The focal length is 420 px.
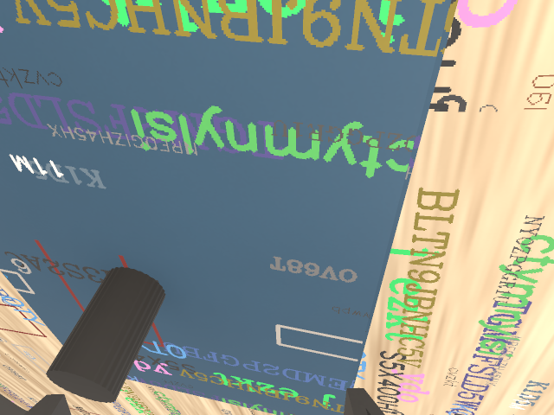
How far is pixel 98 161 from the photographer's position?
0.089m

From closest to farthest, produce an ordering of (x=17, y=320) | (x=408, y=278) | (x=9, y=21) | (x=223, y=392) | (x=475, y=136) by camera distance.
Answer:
(x=9, y=21) → (x=475, y=136) → (x=408, y=278) → (x=223, y=392) → (x=17, y=320)

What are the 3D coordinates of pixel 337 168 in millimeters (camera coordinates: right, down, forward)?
(11, -7, 75)

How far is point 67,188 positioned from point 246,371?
0.090 m

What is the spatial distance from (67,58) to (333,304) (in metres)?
0.079

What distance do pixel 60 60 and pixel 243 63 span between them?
3.3 centimetres

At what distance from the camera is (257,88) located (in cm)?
6.7

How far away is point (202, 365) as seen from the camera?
0.513 feet

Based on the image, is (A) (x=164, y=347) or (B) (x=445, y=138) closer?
(B) (x=445, y=138)

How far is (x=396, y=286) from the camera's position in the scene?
0.468ft

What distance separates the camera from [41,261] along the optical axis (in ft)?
0.417

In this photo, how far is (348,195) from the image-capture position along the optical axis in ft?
0.261

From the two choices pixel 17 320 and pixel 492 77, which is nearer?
pixel 492 77

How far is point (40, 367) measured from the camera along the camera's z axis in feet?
1.012

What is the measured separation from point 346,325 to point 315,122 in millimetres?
64

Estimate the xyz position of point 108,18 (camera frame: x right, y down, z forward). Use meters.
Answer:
(-0.026, -0.029, 0.065)

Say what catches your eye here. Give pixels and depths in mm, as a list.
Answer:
- book (216, 176): 84 mm
- cap (108, 335): 105 mm

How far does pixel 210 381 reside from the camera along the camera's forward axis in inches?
6.56
